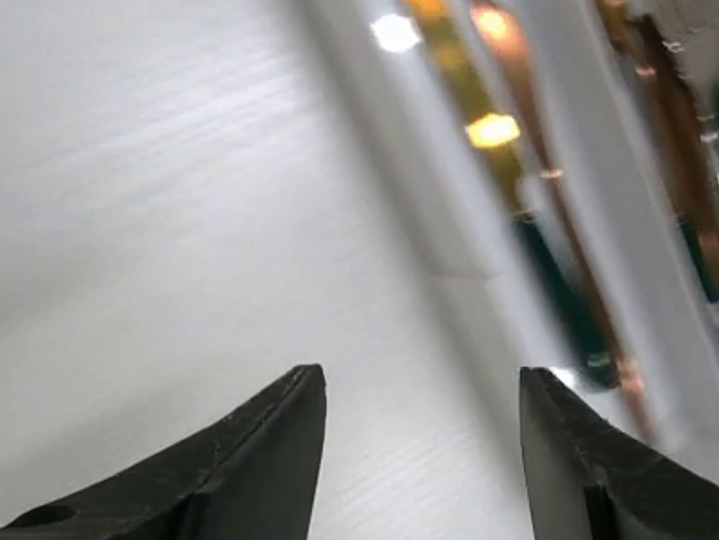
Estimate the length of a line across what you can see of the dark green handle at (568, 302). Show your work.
Actual span ~ 7.9 cm
Edges: (527, 218), (609, 387)
Span in the image = sqrt((609 - 527)**2 + (387 - 218)**2) = 188 px
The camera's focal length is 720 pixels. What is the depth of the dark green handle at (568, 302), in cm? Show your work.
Depth = focal length * actual span / span in the image = 720 * 7.9 / 188 = 30.3 cm
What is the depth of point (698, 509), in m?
0.073
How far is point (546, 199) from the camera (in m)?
0.282
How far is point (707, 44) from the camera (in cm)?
30.0
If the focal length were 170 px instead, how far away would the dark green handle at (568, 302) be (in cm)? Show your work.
Depth = focal length * actual span / span in the image = 170 * 7.9 / 188 = 7.1 cm
